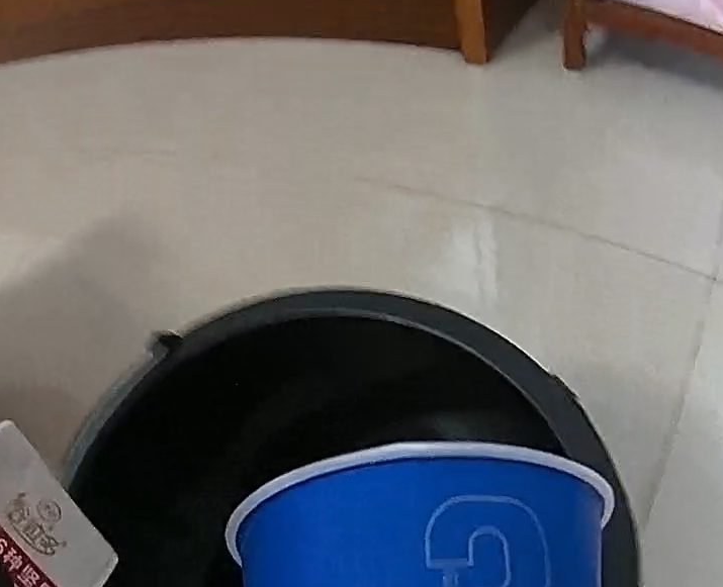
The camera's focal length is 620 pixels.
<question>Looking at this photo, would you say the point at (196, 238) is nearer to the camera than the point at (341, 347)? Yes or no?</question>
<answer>no</answer>
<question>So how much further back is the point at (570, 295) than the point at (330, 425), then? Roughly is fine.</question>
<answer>approx. 20 cm</answer>
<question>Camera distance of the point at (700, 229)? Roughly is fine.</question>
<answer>approx. 55 cm</answer>
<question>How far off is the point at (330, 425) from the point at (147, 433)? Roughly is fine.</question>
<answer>approx. 10 cm</answer>
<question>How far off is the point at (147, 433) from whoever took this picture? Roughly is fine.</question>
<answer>approx. 26 cm</answer>
